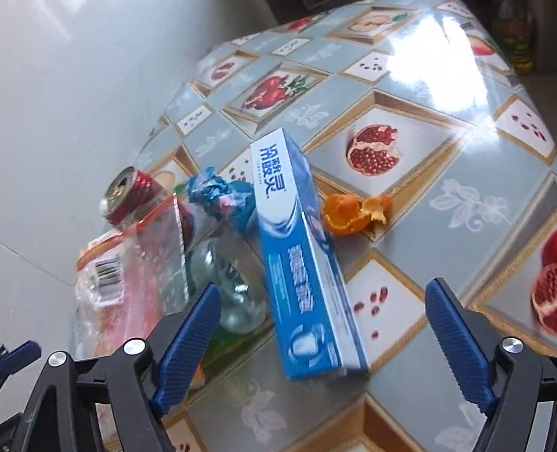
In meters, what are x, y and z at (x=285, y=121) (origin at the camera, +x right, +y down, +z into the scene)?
(0.006, -0.119, 0.333)

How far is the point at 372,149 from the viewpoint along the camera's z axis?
24.9 centimetres

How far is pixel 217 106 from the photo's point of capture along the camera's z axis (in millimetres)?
449

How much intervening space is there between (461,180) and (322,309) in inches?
5.49

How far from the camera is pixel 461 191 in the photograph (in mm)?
186

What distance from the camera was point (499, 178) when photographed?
172 mm

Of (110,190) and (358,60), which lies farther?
(358,60)

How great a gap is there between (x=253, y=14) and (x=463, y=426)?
1.219 m

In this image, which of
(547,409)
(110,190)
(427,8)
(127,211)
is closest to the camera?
(547,409)

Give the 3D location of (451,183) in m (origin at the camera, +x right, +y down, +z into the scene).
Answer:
(0.126, -0.031, 0.193)

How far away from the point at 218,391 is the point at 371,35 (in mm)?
466

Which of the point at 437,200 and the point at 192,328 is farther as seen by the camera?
the point at 437,200

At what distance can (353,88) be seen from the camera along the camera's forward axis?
0.306 metres

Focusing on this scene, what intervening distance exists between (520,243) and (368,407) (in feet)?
0.461

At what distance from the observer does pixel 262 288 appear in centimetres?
23.1

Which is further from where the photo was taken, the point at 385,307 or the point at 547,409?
the point at 385,307

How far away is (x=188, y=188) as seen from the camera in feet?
0.880

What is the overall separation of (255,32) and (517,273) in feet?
3.580

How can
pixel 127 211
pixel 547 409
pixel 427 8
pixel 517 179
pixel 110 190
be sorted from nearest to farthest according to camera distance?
1. pixel 547 409
2. pixel 517 179
3. pixel 127 211
4. pixel 110 190
5. pixel 427 8

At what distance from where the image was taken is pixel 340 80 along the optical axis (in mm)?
328

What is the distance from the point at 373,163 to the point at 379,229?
0.212 ft

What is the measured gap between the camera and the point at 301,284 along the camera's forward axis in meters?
0.167

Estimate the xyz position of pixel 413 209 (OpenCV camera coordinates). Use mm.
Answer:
(97, -11, 202)
